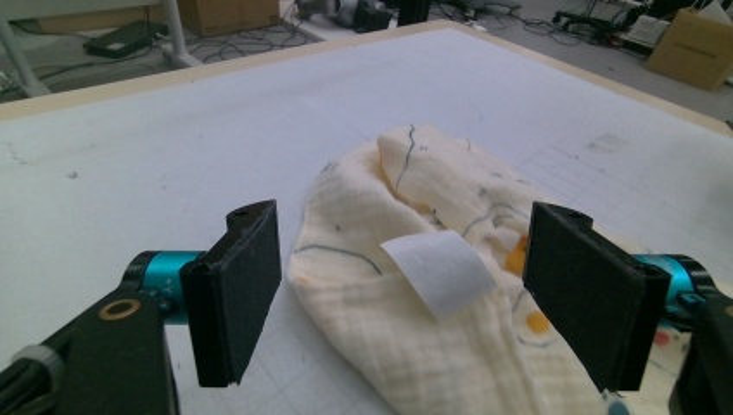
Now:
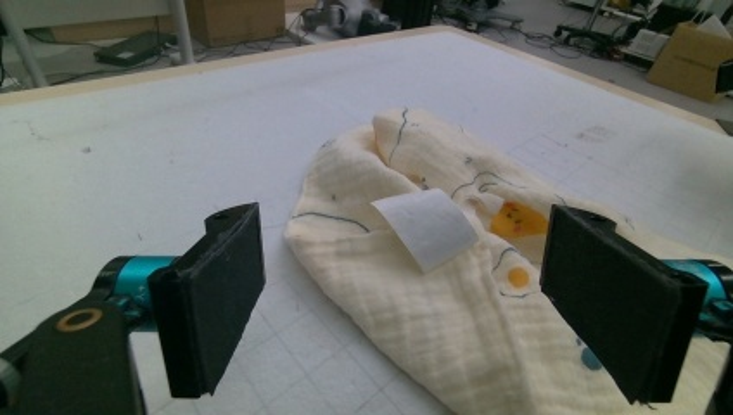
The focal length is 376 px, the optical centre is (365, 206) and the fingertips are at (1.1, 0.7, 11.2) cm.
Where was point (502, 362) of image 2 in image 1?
out of view
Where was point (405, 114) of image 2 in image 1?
[412, 135]
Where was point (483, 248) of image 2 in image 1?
[501, 294]
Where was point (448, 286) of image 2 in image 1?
[465, 337]
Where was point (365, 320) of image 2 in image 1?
[377, 378]
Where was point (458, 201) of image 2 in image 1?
[473, 240]
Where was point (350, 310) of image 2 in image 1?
[360, 365]
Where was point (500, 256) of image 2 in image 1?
[517, 298]
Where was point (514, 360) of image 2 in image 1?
out of view
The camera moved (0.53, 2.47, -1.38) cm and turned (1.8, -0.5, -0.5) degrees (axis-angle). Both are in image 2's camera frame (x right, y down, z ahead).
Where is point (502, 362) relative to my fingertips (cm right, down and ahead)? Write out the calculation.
Match in image 1: out of view, so can't triangulate
Estimated depth ≈ 14.4 cm
Right of the camera = (x − centre x) × depth / focal length = (502 − 365) × 14.4 / 376 = 5.2 cm
Down from the camera = (y − centre y) × depth / focal length = (362 − 206) × 14.4 / 376 = 6.0 cm
From the fingertips = (right, down, depth) − fingertips = (5.2, 6.0, 14.4) − (1.1, 0.7, 11.2) = (4.1, 5.3, 3.2) cm
Would the fingertips close on that exact spot? no
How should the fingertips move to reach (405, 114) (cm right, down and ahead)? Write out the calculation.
Match in image 1: (412, 135)
Lens distortion: small
Without the rotation = (412, 135) rotated by (-1.8, 0.5, 0.5) degrees = (416, 148)
Shift in y = 148 − 114 = 34 px
Pixels from centre = 148 − 206 = -58 px
Depth = (focal length × move down − pixels from centre × move ahead) / shift = (376 × 2.47 − (-58) × (-1.38)) / 34 = (928.72 − 80.04) / 34 = 848.68 / 34 = 25.0 cm
Right of the camera = (x − centre x) × depth / focal length = (405 − 365) × 25.0 / 376 = 2.7 cm
Down from the camera = (y − centre y) × depth / focal length = (114 − 206) × 25.0 / 376 = -6.1 cm
From the fingertips = (right, down, depth) − fingertips = (2.7, -6.1, 25.0) − (1.1, 0.7, 11.2) = (1.6, -6.8, 13.8) cm
Would the fingertips close on that exact spot? no
